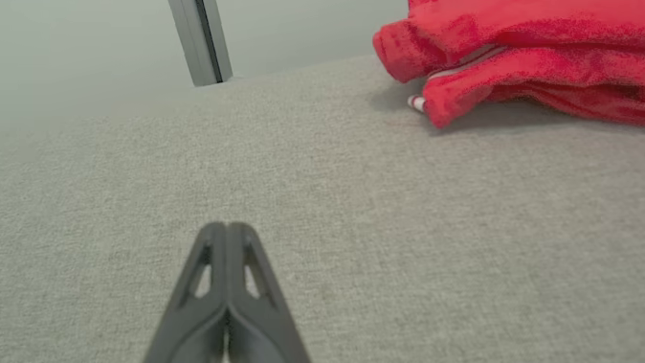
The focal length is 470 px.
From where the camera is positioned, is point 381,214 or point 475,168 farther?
point 475,168

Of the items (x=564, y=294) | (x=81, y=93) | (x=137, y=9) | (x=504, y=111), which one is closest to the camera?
(x=564, y=294)

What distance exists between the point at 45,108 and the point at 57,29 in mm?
138

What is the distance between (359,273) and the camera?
0.208m

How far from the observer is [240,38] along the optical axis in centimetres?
69.4

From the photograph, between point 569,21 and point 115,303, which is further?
point 569,21

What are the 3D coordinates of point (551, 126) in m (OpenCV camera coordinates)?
(0.123, -0.029, 0.286)

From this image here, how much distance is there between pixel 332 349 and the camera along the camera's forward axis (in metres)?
0.179

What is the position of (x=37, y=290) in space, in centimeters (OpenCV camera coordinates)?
(-14.2, 5.4, 21.2)

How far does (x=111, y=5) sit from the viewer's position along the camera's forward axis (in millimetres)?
636

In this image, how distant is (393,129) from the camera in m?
0.300

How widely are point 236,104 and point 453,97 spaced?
16.5 centimetres

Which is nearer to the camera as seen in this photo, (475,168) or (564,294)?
(564,294)

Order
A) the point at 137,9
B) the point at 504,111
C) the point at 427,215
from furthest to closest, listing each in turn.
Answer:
the point at 137,9
the point at 504,111
the point at 427,215

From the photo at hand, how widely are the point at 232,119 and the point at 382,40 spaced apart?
11.7 cm

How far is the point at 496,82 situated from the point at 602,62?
4.9 centimetres

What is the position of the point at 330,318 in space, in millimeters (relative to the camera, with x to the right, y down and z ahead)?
(3, 55, 191)

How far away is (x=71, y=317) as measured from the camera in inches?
7.78

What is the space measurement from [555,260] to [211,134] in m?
0.218

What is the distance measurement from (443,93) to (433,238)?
0.324 ft

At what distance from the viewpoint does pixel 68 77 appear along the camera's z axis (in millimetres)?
686

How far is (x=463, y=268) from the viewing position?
0.678 feet

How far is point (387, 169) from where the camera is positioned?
26.6 centimetres
